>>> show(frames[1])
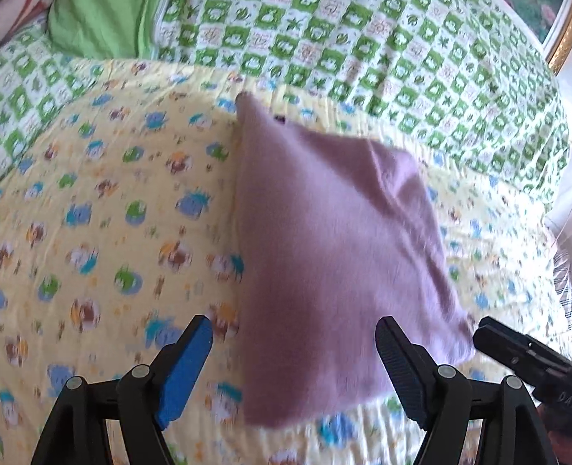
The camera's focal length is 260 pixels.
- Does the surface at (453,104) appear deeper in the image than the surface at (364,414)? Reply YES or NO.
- YES
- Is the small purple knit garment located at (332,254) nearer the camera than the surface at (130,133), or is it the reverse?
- the small purple knit garment located at (332,254)
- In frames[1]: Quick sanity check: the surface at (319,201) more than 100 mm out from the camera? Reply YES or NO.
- YES
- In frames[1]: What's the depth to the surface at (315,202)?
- around 222 mm
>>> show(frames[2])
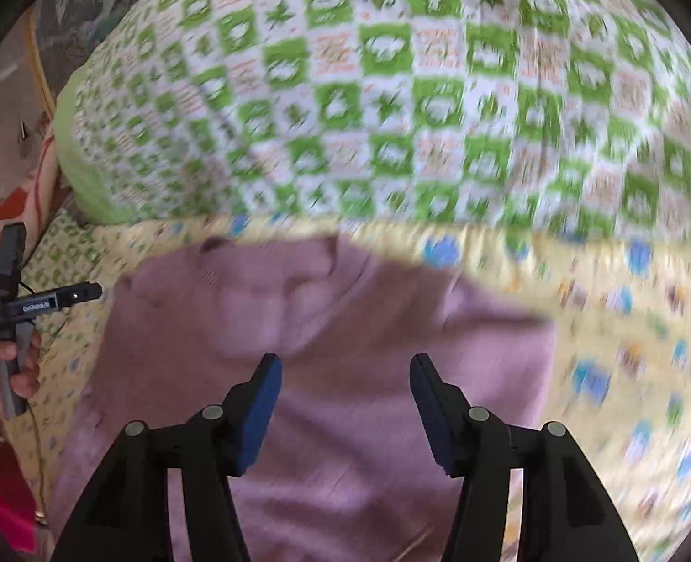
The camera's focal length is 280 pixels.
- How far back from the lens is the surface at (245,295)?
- around 241 mm
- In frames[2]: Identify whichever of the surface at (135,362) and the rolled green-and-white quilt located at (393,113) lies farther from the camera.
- the surface at (135,362)
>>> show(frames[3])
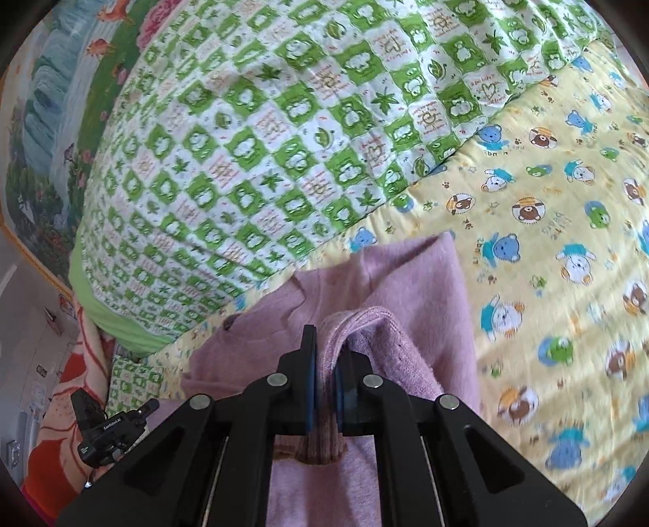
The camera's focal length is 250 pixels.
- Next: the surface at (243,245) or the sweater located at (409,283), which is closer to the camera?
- the sweater located at (409,283)
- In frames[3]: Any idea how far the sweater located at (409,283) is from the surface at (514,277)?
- around 87 mm
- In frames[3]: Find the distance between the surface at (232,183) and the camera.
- around 279 mm
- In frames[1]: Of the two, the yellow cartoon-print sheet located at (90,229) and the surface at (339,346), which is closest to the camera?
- the surface at (339,346)
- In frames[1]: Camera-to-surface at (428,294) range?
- around 227 mm
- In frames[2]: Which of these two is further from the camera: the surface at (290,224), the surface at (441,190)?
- the surface at (290,224)
